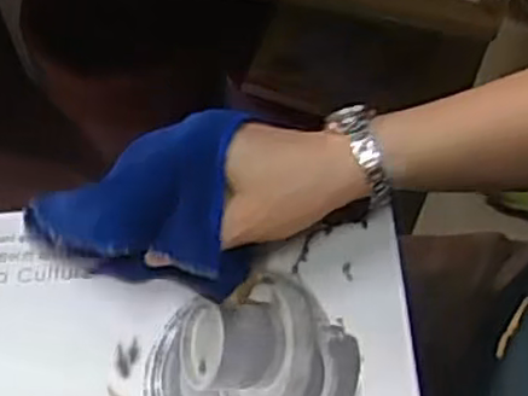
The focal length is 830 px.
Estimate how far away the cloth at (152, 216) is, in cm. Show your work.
Opposite edges: (27, 207), (225, 207)
Physical size ≈ 11.5 cm
Size in the image = 225 − 27 = 198 px
Distance from the camera = focal length × physical size / size in the image = 830 × 11.5 / 198 = 48.2 cm
